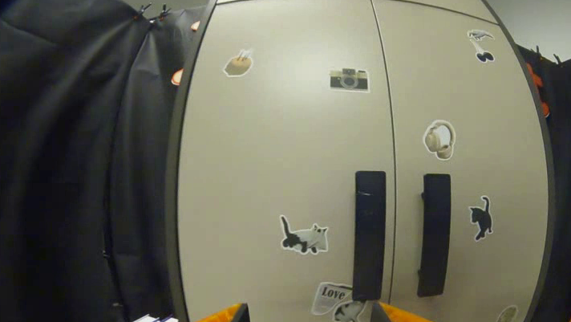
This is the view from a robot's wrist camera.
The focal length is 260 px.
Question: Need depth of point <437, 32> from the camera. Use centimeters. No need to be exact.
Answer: 27 cm.

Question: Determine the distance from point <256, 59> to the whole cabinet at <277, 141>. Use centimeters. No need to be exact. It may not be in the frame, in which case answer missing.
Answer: 12 cm.

